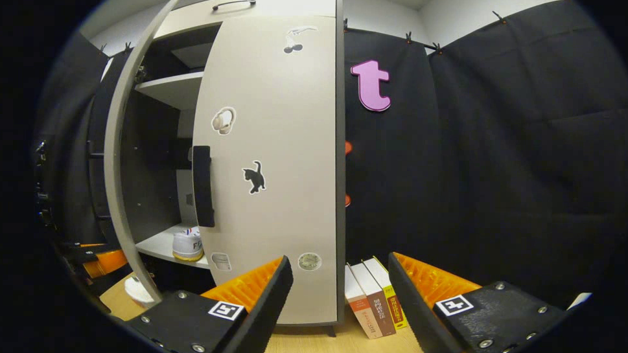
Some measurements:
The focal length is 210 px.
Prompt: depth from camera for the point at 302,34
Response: 35.2 centimetres.

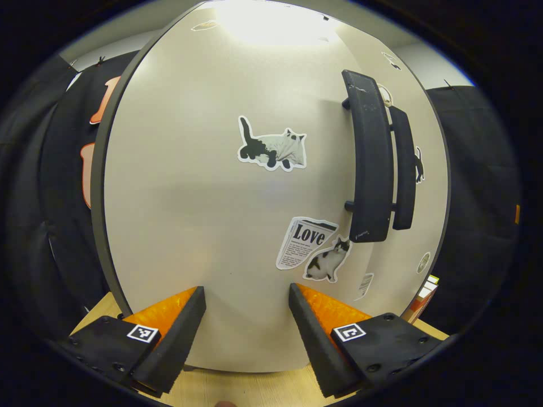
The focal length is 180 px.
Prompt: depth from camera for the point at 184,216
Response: 11.7 centimetres.

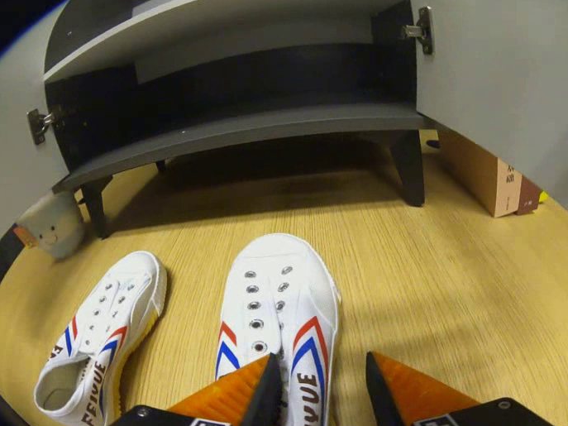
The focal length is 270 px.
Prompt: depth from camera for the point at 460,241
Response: 21.9 centimetres.

